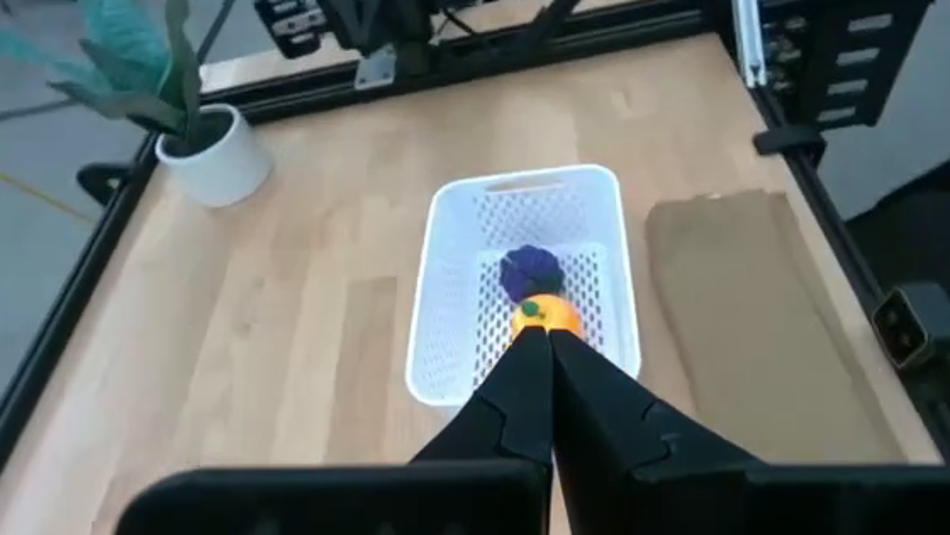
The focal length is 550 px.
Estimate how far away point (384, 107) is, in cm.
69.1
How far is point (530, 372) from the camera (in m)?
0.08
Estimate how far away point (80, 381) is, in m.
0.51
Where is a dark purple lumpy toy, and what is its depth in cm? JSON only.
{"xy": [530, 272], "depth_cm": 43.3}
